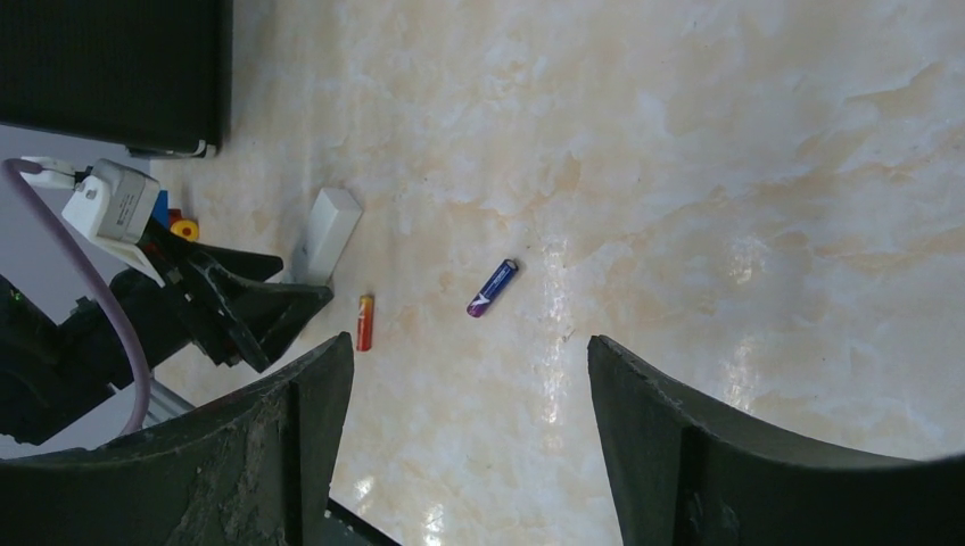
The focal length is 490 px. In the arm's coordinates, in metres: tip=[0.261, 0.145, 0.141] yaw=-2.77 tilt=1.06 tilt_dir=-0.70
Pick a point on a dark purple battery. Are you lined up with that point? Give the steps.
Dark purple battery: pixel (508, 267)
Going straight down, the gripper lands at: (638, 318)
Gap right in the image ≈ -0.077 m
Gap up in the image ≈ 0.027 m
Image right, in the arm's axes = (cos(yaw), sin(yaw)) = (cos(-2.77), sin(-2.77)) = (-0.932, -0.363)
Image up, in the arm's axes = (-sin(yaw), cos(yaw)) = (0.363, -0.932)
Move = gap right · image right + gap up · image up = -0.077 · (-0.932, -0.363) + 0.027 · (0.363, -0.932) = (0.082, 0.003) m
Target = tip + move = (0.261, 0.145) + (0.082, 0.003) = (0.343, 0.148) m
Length of the move = √(0.082² + 0.003²) = 0.082 m
Lined up (within 0.02 m)? 0.082 ≥ 0.02, so no
